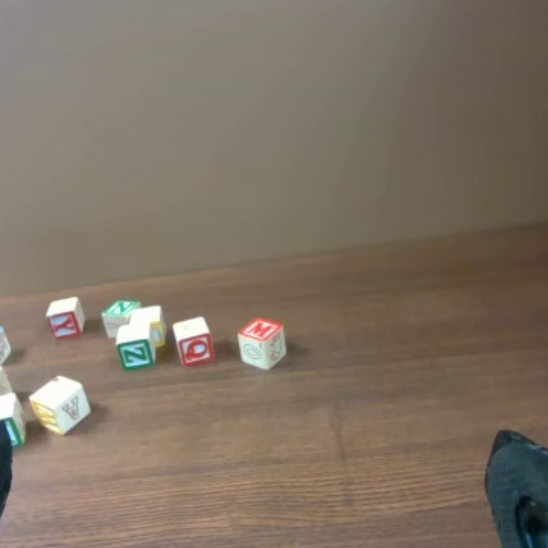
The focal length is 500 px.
Are the gripper's fingertips right or left of the animal cube at [60, 402] from this viewpoint? Answer: right
Does pushing the gripper 40 cm ahead make its fingertips overshoot the animal cube at [60, 402]? Yes or no? Answer: yes
